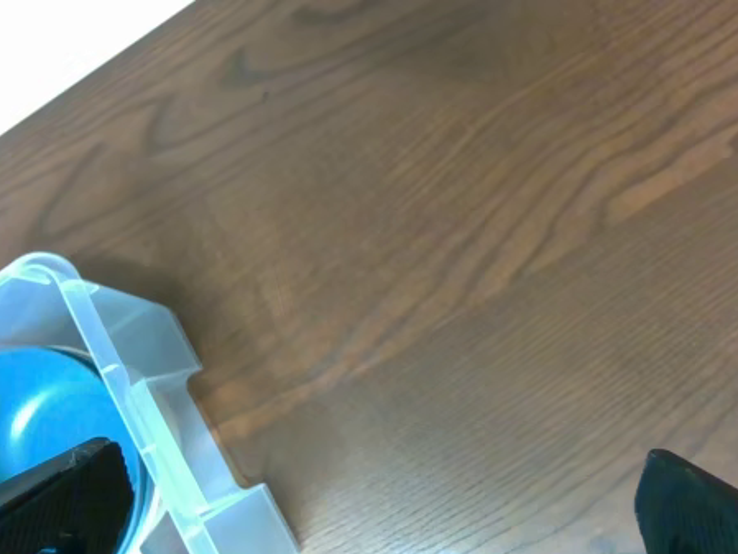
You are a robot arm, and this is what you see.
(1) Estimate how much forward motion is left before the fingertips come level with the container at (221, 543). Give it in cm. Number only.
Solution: 14.6
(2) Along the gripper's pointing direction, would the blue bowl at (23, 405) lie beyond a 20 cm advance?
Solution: Yes.
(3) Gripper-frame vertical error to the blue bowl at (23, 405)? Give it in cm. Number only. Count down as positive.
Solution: 16.1
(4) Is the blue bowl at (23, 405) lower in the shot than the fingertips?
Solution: No.
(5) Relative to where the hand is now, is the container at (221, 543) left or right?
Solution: left
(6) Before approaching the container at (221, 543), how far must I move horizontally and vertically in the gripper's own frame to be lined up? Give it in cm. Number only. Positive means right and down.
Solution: -8.9, 18.6
